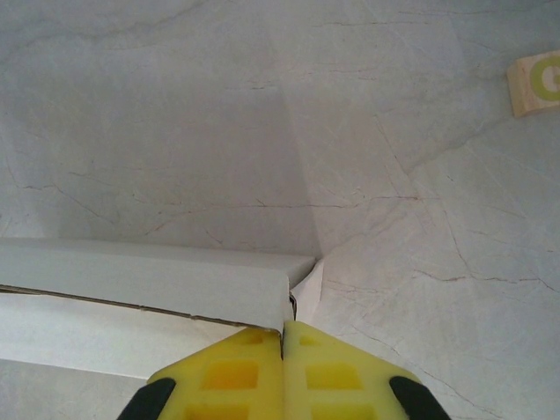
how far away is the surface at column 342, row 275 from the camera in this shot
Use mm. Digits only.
221
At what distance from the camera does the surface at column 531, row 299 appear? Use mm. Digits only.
201
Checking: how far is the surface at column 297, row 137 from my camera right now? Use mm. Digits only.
229
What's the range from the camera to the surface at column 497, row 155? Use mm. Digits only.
207
